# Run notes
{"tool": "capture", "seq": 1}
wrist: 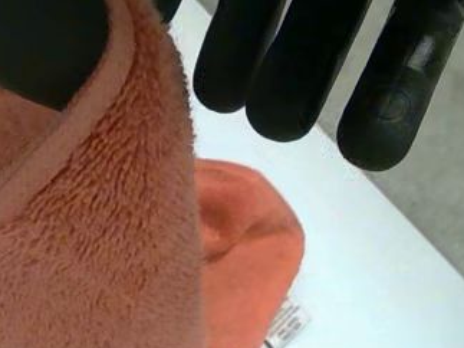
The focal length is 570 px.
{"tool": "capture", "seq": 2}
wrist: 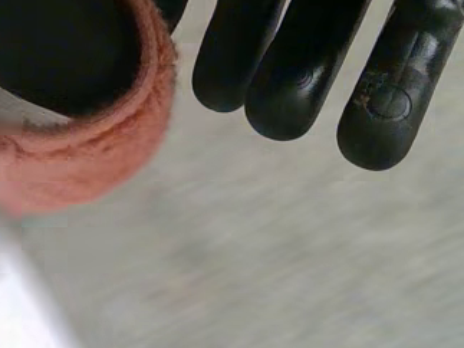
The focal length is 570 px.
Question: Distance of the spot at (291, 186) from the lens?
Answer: Roughly 57.0 centimeters.

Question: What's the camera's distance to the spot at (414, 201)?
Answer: Somewhere near 56.6 centimeters.

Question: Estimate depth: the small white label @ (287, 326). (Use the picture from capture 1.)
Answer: The depth is 40.6 centimeters.

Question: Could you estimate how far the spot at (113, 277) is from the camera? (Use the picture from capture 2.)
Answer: Approximately 58.3 centimeters.

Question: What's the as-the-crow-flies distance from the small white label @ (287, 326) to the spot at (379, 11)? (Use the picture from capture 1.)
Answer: Around 40.5 centimeters, point to point.

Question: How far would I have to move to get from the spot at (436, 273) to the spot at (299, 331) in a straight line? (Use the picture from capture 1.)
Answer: About 29.9 centimeters apart.

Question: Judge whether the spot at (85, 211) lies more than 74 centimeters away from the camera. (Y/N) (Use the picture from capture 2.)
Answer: N

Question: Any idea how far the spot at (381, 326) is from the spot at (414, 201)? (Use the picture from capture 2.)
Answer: The distance is about 12.7 centimeters.

